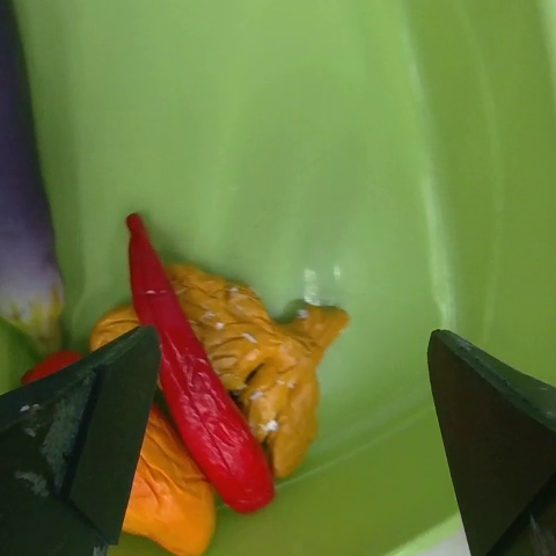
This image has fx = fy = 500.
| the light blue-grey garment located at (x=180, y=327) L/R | not in this picture |
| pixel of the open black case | open black case not visible |
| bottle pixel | not in frame |
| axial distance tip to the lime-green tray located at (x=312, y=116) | 15.3 centimeters |
